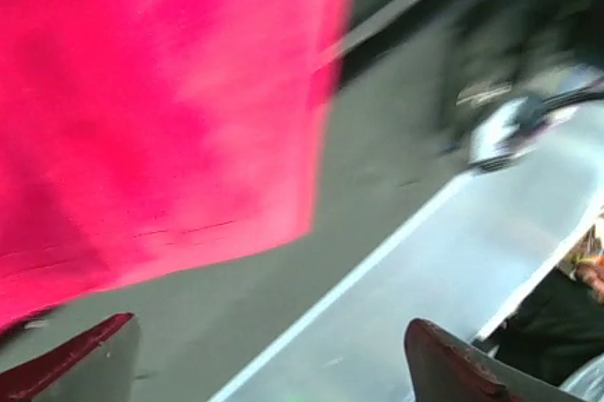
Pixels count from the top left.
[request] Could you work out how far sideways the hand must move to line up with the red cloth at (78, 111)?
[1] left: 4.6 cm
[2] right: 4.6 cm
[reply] 1
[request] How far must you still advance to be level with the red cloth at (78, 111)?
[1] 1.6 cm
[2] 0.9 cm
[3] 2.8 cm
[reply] 3
